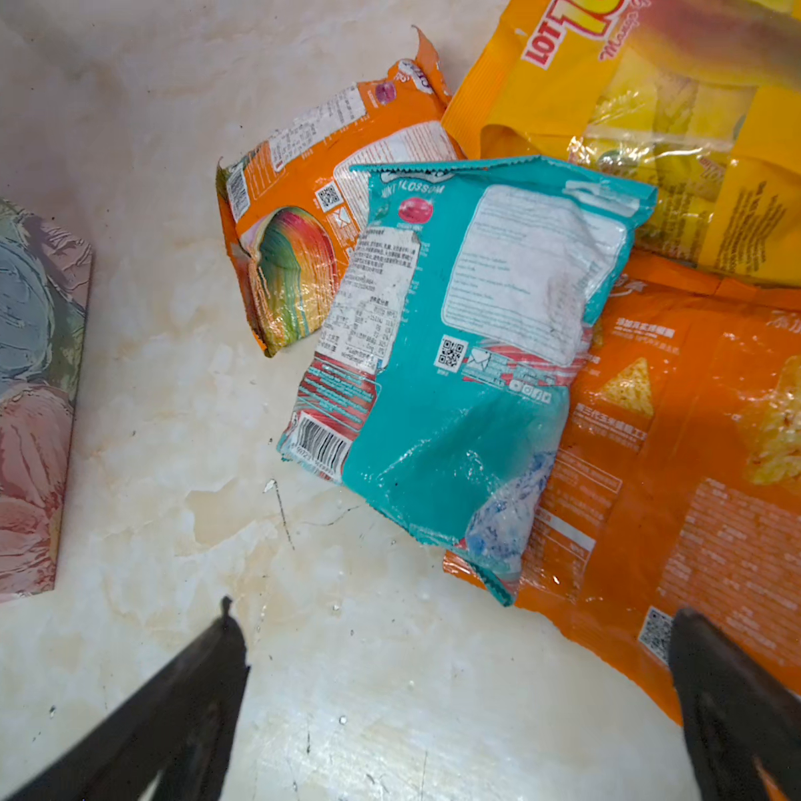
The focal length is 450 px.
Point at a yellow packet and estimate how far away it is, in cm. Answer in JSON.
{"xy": [791, 115], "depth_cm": 14.4}
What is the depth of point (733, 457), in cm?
15.1
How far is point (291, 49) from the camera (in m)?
0.324
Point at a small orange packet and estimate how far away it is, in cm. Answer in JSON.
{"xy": [288, 193], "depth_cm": 23.8}
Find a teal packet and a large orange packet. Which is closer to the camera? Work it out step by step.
Teal packet: pixel (488, 257), depth: about 17.2 cm
Large orange packet: pixel (764, 410), depth: about 15.1 cm
Comparison: 15.1 < 17.2
Closer to the camera: large orange packet
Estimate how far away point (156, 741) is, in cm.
6.8
